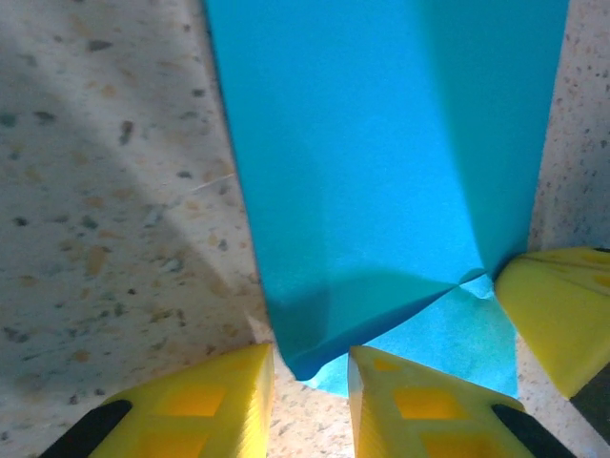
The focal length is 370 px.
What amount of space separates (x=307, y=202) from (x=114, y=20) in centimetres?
5.1

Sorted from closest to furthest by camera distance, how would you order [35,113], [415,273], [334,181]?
[35,113]
[334,181]
[415,273]

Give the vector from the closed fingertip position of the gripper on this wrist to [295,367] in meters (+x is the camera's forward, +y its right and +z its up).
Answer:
(0.006, -0.004, -0.003)

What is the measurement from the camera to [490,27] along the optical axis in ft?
0.330

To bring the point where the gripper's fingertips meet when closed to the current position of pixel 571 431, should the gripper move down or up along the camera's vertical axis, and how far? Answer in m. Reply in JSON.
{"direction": "down", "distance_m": 0.079}

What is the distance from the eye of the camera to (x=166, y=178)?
0.236ft

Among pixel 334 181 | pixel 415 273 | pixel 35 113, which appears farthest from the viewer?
pixel 415 273

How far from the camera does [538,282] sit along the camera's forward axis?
0.116 metres

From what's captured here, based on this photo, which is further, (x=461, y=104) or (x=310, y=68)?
(x=461, y=104)

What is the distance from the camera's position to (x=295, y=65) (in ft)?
0.257

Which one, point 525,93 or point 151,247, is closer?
point 151,247

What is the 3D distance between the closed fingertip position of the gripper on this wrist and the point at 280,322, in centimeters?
1.3

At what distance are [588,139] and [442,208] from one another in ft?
0.250

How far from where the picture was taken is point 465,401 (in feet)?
0.212

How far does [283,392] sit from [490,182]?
0.293 ft

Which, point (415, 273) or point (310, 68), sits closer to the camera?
point (310, 68)

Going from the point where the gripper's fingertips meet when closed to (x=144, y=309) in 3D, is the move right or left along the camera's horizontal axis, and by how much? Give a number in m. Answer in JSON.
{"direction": "left", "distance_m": 0.035}

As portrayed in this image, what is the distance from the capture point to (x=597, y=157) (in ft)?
0.472

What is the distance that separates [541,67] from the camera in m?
0.115

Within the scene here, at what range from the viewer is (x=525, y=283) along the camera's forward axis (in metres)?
0.120

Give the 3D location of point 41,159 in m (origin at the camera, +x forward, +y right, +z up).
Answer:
(0.062, -0.044, 0.012)

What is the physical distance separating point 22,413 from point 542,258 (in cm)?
14.8

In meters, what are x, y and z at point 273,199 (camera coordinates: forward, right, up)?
(0.084, -0.007, 0.006)

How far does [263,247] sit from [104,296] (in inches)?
1.33

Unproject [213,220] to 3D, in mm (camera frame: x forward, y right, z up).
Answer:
(79, -19, 2)

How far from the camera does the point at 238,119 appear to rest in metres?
0.075

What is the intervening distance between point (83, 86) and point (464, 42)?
91mm
